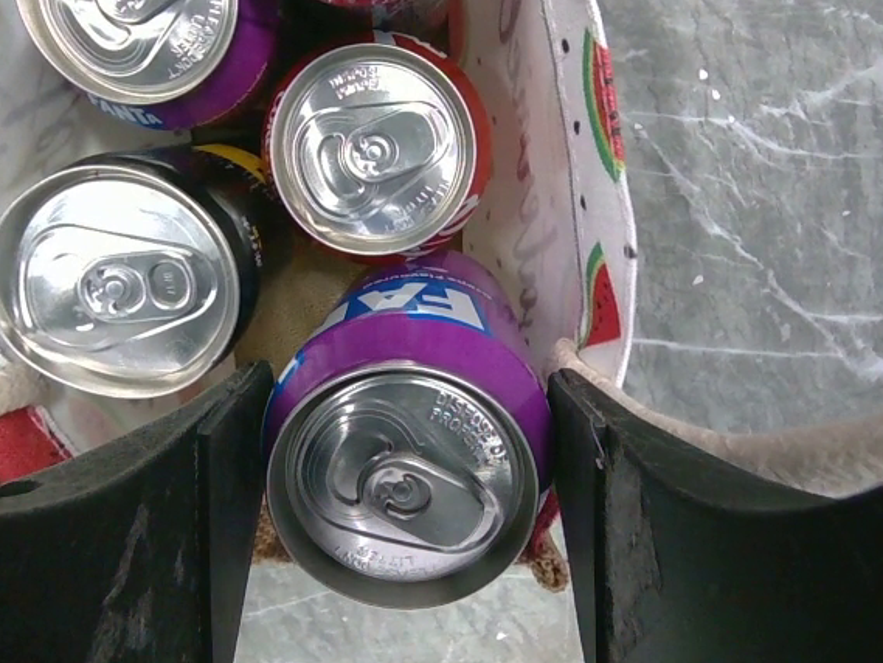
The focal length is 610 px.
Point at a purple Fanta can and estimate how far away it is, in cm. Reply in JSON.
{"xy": [408, 430], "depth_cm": 11.6}
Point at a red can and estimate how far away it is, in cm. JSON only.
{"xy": [377, 128], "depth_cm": 15.6}
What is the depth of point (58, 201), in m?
0.128
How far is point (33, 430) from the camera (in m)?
0.156
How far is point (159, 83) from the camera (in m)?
0.153
